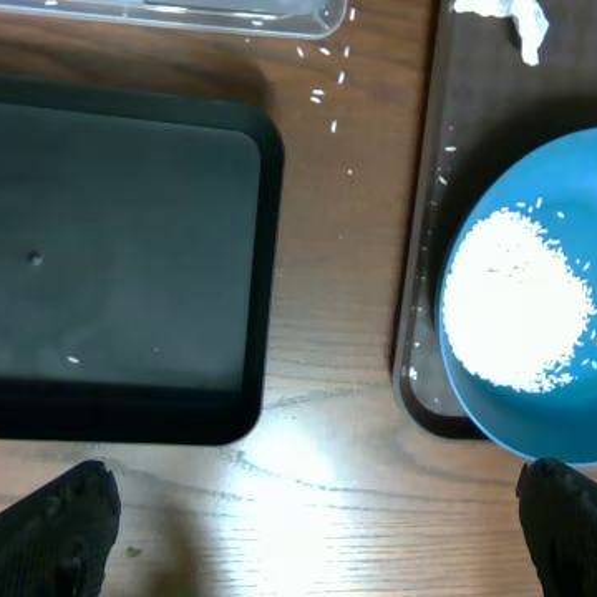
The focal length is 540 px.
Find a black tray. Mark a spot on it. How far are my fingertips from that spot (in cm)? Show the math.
Where the fingertips would meet: pixel (309, 490), depth ≈ 9.5 cm
Black tray: pixel (32, 218), depth ≈ 29.7 cm
Ahead = object depth - fingertip depth = 29.7 - 9.5 = 20.2 cm
Right of the fingertips ≈ -15.6 cm
Down from the fingertips ≈ -7.9 cm
Total distance = √(ahead² + right² + down²) = √(20.2² + (-15.6)² + (-7.9)²) = 26.7 cm
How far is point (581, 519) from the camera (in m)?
0.08
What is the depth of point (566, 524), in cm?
8.0
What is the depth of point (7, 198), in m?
0.29
